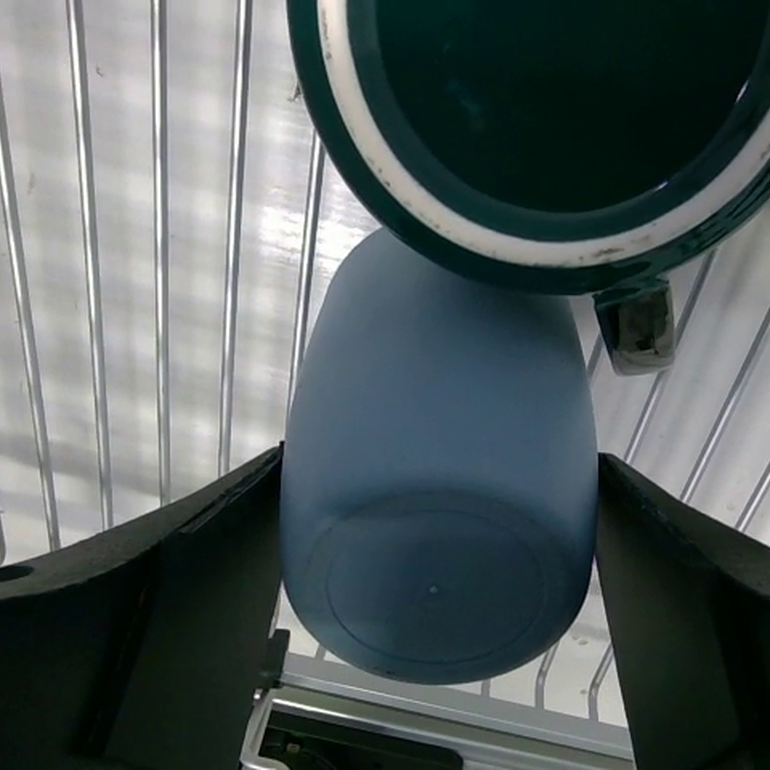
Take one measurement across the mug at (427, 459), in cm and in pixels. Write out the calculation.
Actual span ≈ 5.7 cm
Edges: (286, 445), (595, 476)
Span in pixels = √((595 − 286)² + (476 − 445)²) = 311 px
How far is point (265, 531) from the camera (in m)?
0.13
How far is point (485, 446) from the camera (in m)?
0.10
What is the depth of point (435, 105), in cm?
9.0
